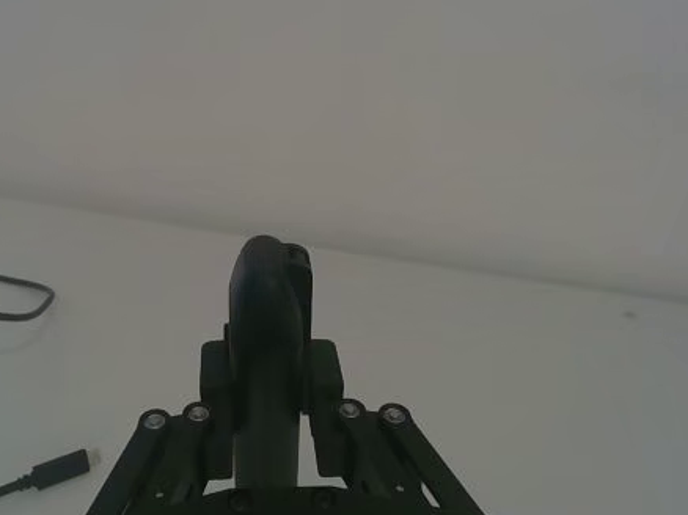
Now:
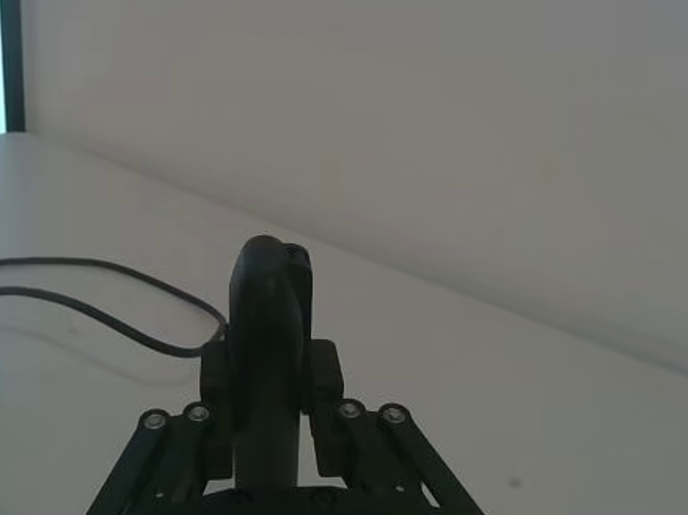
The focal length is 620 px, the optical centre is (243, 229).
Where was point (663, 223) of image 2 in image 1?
[380, 150]
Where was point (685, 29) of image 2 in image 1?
[359, 5]
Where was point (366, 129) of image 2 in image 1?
[155, 115]
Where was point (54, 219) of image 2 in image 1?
out of view
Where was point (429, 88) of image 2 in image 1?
[195, 73]
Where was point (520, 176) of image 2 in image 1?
[277, 132]
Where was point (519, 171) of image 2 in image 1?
[276, 129]
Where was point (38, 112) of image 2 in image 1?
out of view
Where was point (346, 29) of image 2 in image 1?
[120, 33]
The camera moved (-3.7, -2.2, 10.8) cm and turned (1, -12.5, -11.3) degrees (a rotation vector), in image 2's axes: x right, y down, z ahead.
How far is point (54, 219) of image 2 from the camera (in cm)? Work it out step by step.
Match in image 1: out of view, so can't triangulate
Depth ≈ 55.8 cm
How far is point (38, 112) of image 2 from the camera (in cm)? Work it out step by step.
Match in image 1: out of view, so can't triangulate
Depth ≈ 82.6 cm
